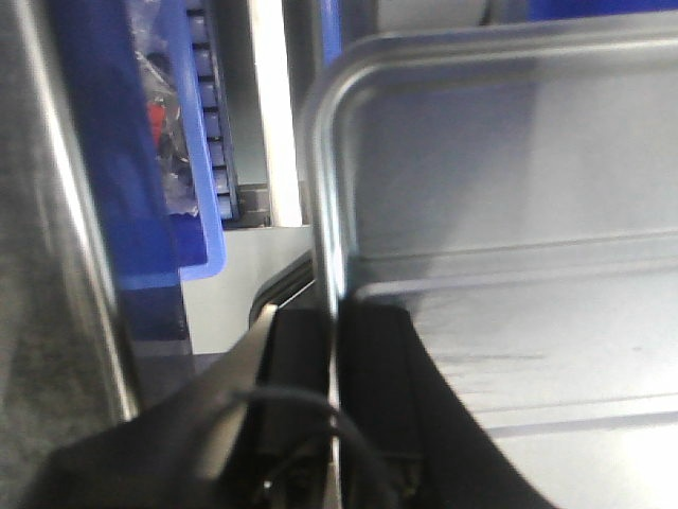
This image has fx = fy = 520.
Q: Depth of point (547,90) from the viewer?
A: Close to 4.0 inches.
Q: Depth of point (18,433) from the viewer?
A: Close to 4.3 inches.
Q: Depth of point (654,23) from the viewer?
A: Close to 3.7 inches.
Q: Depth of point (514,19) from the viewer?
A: Close to 4.8 inches.
